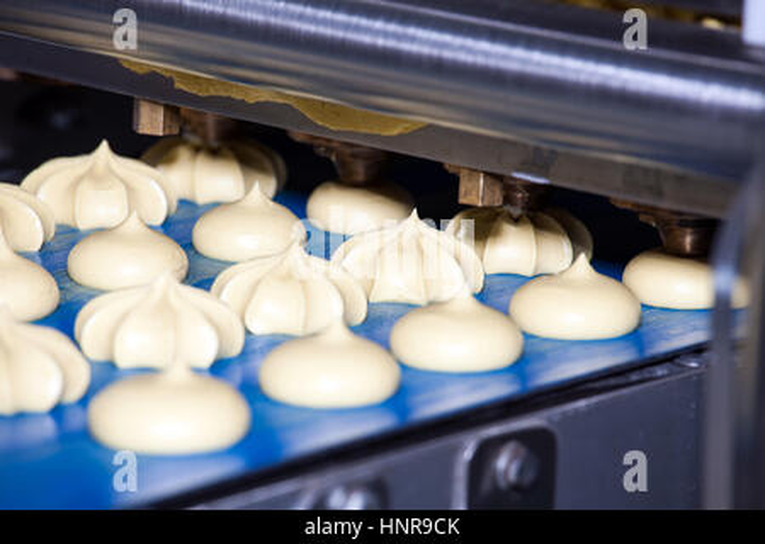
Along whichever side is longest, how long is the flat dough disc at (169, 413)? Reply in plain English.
Maybe 2.0 in.
